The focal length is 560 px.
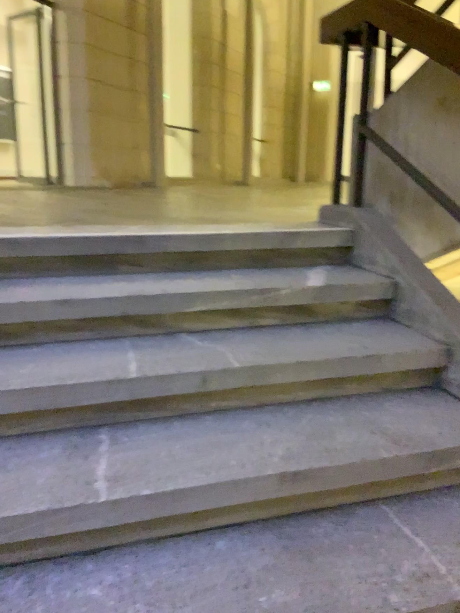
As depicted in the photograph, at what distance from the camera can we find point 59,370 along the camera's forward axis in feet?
5.07

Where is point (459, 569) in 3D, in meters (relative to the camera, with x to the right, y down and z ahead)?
(0.51, 0.58, 1.25)

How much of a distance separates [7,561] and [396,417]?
1071 millimetres

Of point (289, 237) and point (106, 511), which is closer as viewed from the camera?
point (106, 511)

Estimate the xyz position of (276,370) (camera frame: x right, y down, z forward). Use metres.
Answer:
(0.14, 0.19, 1.66)

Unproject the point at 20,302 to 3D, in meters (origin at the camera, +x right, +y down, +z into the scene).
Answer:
(-0.64, -0.01, 1.72)

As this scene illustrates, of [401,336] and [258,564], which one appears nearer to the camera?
[258,564]

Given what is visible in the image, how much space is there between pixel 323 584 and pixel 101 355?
875 millimetres

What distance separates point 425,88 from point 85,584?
2015mm

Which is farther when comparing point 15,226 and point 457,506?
point 15,226

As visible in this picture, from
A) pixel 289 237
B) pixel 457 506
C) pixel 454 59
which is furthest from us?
pixel 289 237

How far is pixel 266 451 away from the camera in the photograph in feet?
4.70

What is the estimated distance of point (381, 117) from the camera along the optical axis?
2346 mm

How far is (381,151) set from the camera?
2.20 metres

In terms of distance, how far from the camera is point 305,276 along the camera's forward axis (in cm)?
206

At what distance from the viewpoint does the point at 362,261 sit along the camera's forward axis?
223cm

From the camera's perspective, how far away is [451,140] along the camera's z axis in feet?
6.70

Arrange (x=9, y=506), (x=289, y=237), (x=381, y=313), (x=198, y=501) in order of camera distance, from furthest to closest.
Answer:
(x=289, y=237) → (x=381, y=313) → (x=198, y=501) → (x=9, y=506)

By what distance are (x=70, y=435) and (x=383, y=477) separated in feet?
2.73

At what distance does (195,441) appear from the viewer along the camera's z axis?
1.48 metres

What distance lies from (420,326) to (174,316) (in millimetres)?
842

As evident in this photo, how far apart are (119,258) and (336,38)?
1.35m

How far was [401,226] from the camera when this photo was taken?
2.40 m
